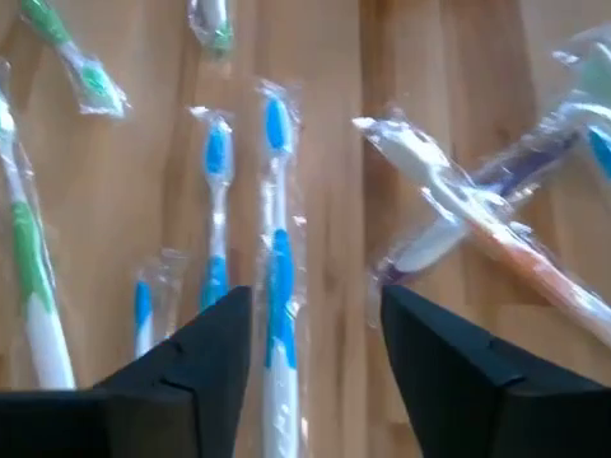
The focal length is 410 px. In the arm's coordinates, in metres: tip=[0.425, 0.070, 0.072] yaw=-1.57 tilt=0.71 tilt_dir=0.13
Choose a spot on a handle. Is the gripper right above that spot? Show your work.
Handle: pixel (280, 358)
Going straight down, the gripper lands at: (327, 329)
Offset right in the picture ≈ -0.019 m
Offset up in the picture ≈ -0.013 m
Picture right, in the arm's axes = (cos(yaw), sin(yaw)) = (cos(-1.57), sin(-1.57)) = (0.001, -1.000)
Picture up, in the arm's axes = (-sin(yaw), cos(yaw)) = (1.000, 0.001)
Move = offset right × picture right + offset up × picture up = -0.019 × (0.001, -1.000) + (-0.013) × (1.000, 0.001) = (-0.013, 0.019) m
Target = tip + move = (0.425, 0.070) + (-0.013, 0.019) = (0.412, 0.089) m
Distance to move = √((-0.013)² + 0.019²) = 0.023 m
Lined up (within 0.02 m)? 0.023 ≥ 0.02, so no
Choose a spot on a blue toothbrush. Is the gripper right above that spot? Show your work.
Blue toothbrush: pixel (218, 164)
Going straight down, the gripper lands at: (327, 329)
Offset right in the picture ≈ -0.048 m
Offset up in the picture ≈ 0.073 m
Picture right, in the arm's axes = (cos(yaw), sin(yaw)) = (cos(-1.57), sin(-1.57)) = (0.001, -1.000)
Picture up, in the arm's axes = (-sin(yaw), cos(yaw)) = (1.000, 0.001)
Move = offset right × picture right + offset up × picture up = -0.048 × (0.001, -1.000) + 0.073 × (1.000, 0.001) = (0.073, 0.048) m
Target = tip + move = (0.425, 0.070) + (0.073, 0.048) = (0.498, 0.118) m
Distance to move = √(0.073² + 0.048²) = 0.087 m
Lined up (within 0.02 m)? 0.087 ≥ 0.02, so no
